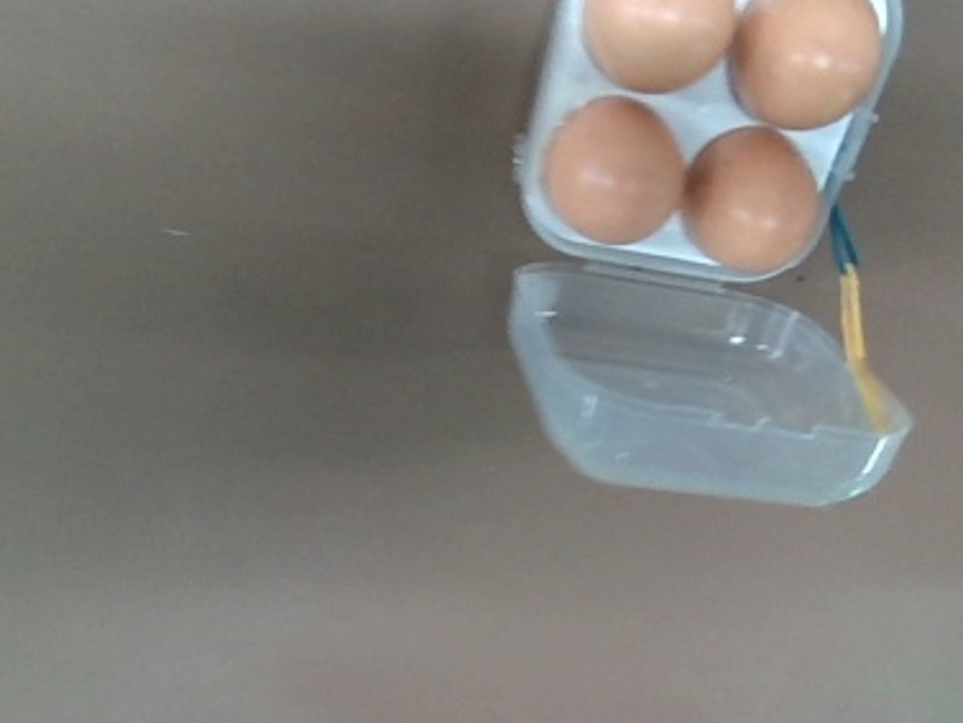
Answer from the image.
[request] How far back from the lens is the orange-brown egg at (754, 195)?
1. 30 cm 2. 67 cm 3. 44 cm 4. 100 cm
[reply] 1
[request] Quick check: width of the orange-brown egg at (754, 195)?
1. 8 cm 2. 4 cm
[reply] 2
